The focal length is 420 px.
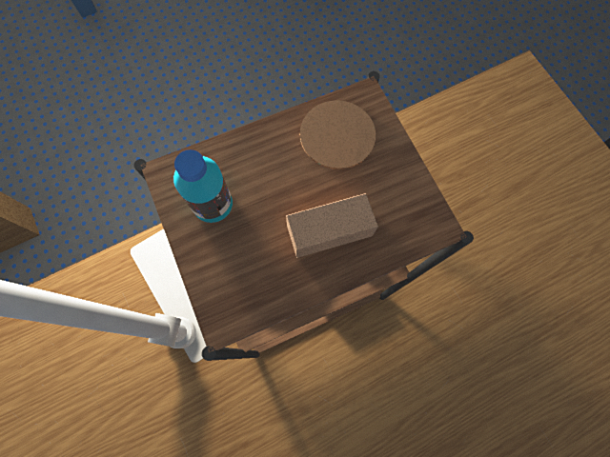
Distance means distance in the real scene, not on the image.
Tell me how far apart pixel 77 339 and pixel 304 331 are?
0.556m

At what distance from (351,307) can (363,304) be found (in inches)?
1.28

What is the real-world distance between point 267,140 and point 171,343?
1.754 feet

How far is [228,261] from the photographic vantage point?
20.16 inches

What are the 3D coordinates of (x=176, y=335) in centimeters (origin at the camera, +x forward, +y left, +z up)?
(89.7, 27.6, -23.0)

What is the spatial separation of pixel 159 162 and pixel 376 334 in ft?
2.310

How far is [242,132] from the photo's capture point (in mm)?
564

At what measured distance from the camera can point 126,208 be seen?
6.632 ft

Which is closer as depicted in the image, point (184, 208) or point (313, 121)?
point (184, 208)

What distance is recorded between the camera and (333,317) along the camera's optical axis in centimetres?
103.0

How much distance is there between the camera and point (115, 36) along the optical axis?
231.2cm

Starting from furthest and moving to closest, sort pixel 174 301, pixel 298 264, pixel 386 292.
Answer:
1. pixel 174 301
2. pixel 386 292
3. pixel 298 264

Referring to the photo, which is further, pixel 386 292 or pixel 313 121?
pixel 386 292

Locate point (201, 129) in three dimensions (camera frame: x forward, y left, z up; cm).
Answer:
(215.0, 53.3, 50.8)

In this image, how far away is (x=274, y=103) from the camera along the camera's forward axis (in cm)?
220.1

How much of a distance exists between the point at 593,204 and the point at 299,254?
102.8cm

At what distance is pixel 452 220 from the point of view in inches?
20.91

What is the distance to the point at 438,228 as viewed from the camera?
528mm

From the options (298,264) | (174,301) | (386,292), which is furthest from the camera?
(174,301)

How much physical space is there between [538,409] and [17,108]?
2.594 meters

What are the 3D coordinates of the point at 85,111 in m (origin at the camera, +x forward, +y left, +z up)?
(2.172, 1.143, 0.608)

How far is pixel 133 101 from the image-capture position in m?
2.194
